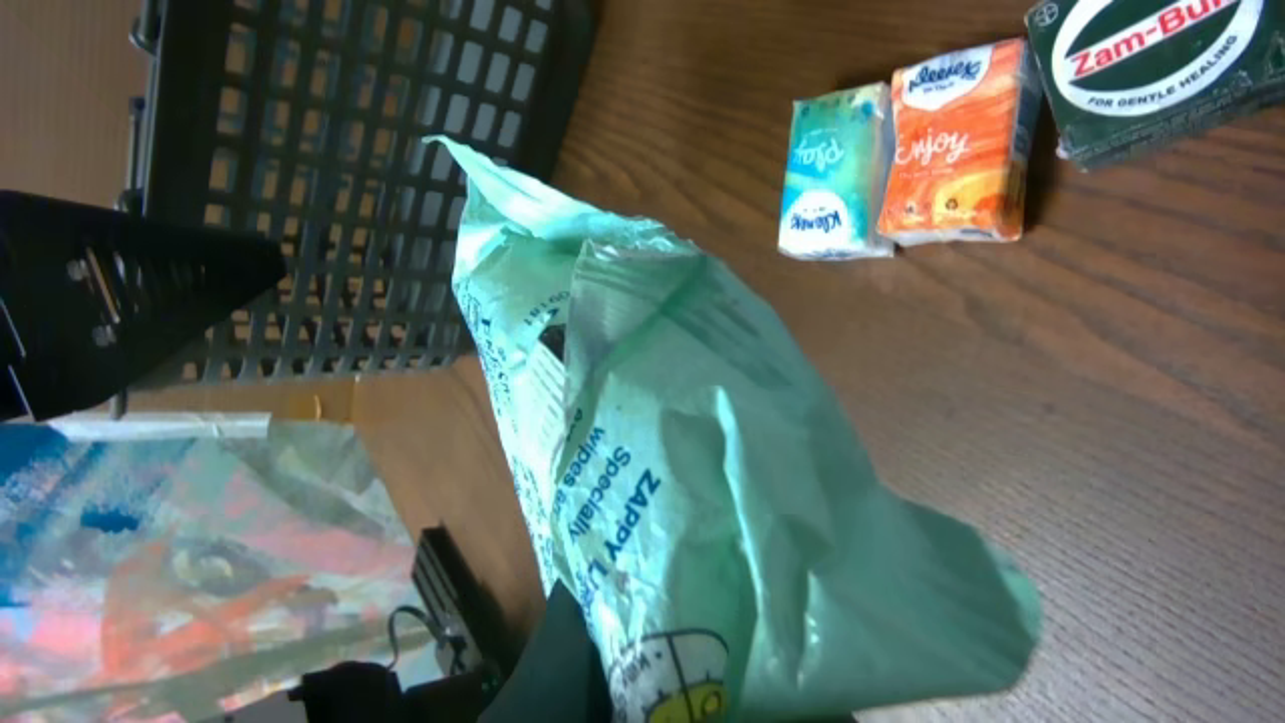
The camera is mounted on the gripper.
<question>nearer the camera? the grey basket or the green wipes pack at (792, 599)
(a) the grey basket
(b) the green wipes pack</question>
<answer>(b) the green wipes pack</answer>
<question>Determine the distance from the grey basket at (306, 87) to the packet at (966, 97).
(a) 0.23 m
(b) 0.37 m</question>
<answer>(b) 0.37 m</answer>
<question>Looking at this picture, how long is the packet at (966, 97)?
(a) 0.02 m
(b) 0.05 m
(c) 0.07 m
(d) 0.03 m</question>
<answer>(c) 0.07 m</answer>
